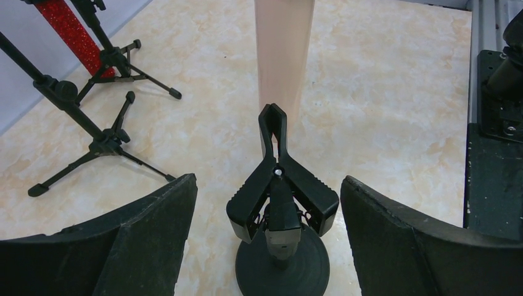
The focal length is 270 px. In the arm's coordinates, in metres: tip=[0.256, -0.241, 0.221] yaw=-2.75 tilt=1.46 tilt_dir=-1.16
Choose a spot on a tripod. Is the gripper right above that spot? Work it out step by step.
Tripod: at (58, 90)
Spot straight below the gripper: (265, 182)
Gap right in the picture ≈ -0.224 m
Gap up in the picture ≈ 0.137 m
Picture right, in the arm's axes = (cos(yaw), sin(yaw)) = (cos(-2.75), sin(-2.75)) = (-0.924, -0.382)
Picture up, in the arm's axes = (-sin(yaw), cos(yaw)) = (0.382, -0.924)
Move = gap right · picture right + gap up · picture up = -0.224 · (-0.924, -0.382) + 0.137 · (0.382, -0.924) = (0.259, -0.041) m
Target = tip + move = (0.256, -0.241) + (0.259, -0.041) = (0.515, -0.282) m
Distance to move = √(0.259² + (-0.041)²) = 0.262 m
Lined up (within 0.02 m)? 0.262 ≥ 0.02, so no
